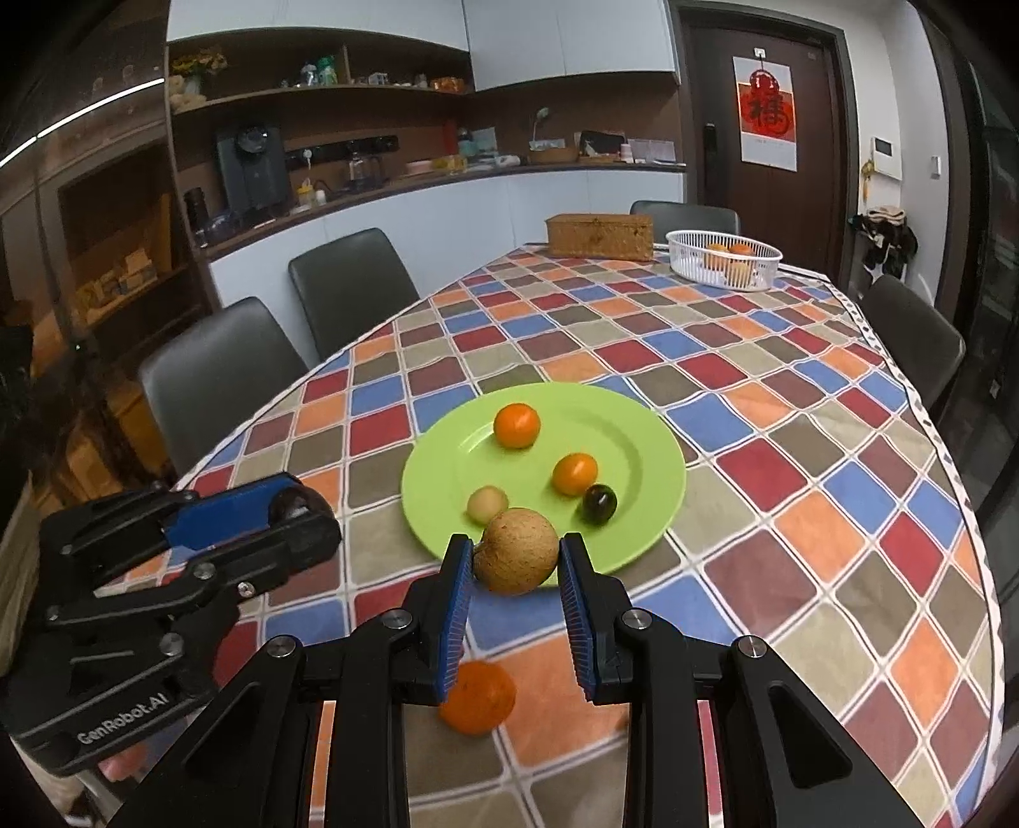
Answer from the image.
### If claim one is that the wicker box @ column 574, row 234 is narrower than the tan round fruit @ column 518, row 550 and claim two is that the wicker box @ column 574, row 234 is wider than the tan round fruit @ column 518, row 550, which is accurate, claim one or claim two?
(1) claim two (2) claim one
(1)

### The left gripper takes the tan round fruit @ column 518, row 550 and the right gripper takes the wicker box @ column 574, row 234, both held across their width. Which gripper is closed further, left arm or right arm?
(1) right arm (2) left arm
(2)

